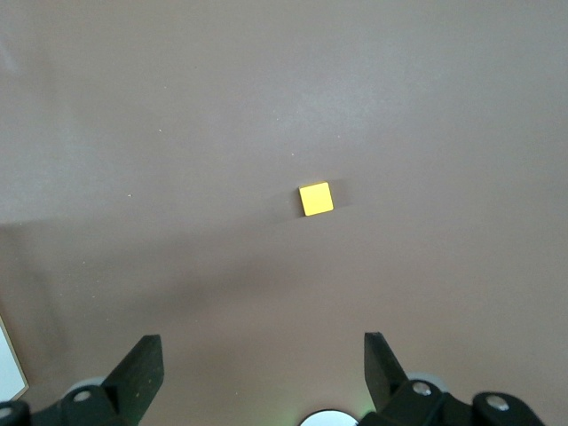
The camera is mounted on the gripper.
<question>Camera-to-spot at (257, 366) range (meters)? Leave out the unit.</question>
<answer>0.704</answer>
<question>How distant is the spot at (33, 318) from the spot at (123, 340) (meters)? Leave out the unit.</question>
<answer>0.186</answer>
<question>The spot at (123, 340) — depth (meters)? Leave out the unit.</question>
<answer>0.694</answer>
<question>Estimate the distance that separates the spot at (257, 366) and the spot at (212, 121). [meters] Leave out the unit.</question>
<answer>0.494</answer>
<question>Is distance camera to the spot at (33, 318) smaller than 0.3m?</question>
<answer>no</answer>
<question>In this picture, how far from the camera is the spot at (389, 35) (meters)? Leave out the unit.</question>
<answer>0.601</answer>
